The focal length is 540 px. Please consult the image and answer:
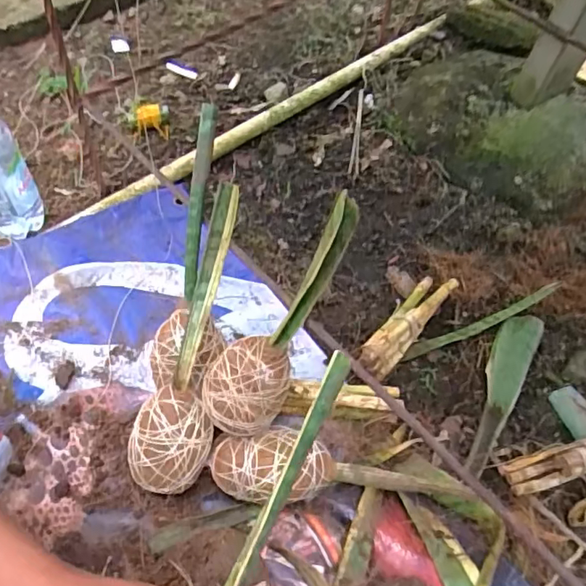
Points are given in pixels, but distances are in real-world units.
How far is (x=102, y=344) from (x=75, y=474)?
13.7 cm

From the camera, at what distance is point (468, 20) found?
90.9 centimetres

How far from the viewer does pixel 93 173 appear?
0.688 metres

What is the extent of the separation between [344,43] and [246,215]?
0.381 meters

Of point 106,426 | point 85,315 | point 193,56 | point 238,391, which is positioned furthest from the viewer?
point 193,56

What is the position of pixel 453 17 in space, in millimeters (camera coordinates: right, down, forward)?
(241, -418, 914)

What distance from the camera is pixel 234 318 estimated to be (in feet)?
1.923

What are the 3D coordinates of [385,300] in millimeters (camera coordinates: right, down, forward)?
(102, 12, 631)

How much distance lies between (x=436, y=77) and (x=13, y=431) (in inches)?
28.09

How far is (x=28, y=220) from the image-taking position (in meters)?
0.614

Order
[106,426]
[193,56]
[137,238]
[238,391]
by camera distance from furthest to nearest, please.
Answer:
[193,56], [137,238], [106,426], [238,391]

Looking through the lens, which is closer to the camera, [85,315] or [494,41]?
[85,315]

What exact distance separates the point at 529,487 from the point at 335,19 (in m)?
0.766

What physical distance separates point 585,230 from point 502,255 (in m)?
0.120

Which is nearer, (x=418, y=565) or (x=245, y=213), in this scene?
(x=418, y=565)

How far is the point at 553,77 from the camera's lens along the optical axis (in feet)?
2.381

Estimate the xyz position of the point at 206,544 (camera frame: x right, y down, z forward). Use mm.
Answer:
(-68, 196, 395)

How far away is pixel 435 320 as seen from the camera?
1.997 ft

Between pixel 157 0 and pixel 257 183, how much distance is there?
45.1 centimetres

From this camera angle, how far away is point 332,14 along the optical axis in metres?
0.944

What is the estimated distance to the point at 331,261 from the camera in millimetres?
405

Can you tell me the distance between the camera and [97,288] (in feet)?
1.906
